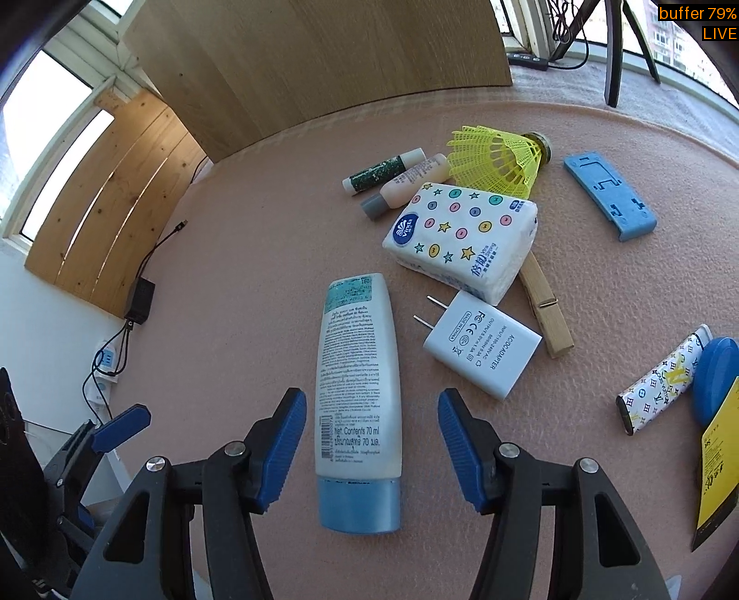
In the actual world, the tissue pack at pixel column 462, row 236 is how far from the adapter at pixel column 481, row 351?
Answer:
55 mm.
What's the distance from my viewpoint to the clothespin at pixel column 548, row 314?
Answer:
120 mm.
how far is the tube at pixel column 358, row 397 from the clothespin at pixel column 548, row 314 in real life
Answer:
101 mm.
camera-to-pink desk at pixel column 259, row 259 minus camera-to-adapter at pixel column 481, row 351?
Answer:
131 mm.
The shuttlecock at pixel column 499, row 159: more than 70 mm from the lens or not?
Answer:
Yes.
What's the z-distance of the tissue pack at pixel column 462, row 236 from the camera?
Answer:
128 mm.
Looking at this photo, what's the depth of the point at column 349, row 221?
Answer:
214 mm.
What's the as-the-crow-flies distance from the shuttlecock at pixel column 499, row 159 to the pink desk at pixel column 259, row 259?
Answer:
219 mm.
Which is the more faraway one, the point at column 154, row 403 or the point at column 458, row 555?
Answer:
The point at column 154, row 403.
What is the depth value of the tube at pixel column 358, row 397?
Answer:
132 mm.
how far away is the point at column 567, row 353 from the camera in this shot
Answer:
120 mm.
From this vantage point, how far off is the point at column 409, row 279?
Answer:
174 mm.
